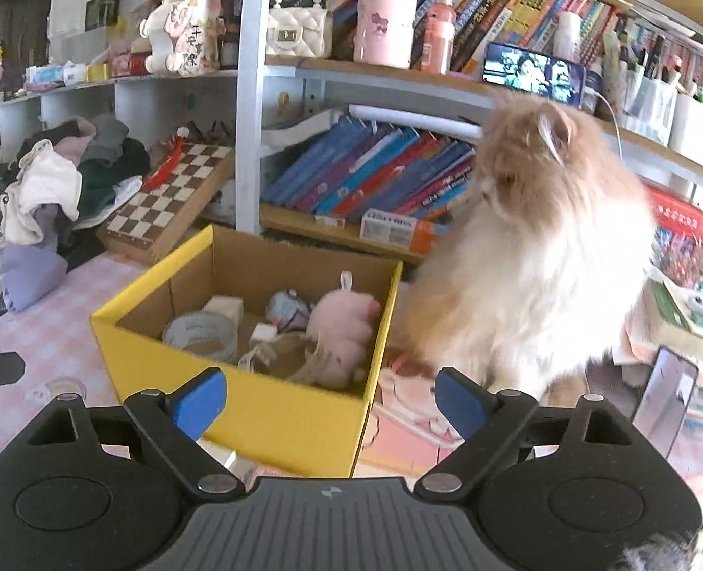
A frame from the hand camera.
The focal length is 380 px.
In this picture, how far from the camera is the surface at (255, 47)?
About 50.0 cm.
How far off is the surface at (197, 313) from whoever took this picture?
It's 40.1 cm away.
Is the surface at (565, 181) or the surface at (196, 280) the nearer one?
The surface at (565, 181).
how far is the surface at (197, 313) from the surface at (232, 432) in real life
I get 17.0 cm.
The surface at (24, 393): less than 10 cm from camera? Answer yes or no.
no
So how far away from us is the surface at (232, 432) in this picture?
Around 27.7 cm.
